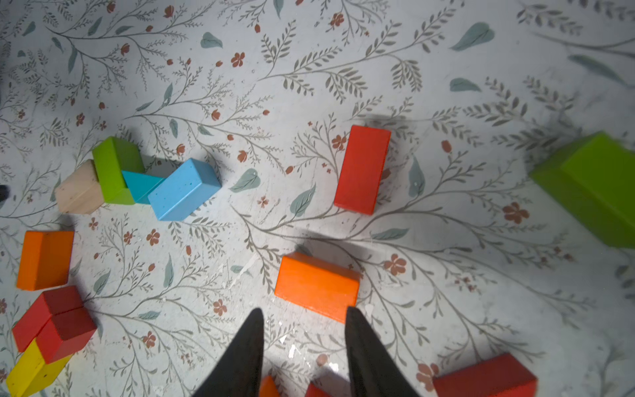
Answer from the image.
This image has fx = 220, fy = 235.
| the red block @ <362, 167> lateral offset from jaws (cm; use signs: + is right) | +4 |
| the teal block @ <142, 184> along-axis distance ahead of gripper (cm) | 13 |
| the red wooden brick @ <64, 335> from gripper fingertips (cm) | 28 |
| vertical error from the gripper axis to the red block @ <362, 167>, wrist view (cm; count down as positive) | -3 |
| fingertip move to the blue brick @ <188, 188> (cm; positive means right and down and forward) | -11, +0, +12 |
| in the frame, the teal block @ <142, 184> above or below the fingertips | above |
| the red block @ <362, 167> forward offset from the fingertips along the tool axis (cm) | 9 |
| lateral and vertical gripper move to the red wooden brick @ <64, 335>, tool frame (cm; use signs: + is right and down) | -24, +13 |
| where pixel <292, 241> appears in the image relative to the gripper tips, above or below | above |
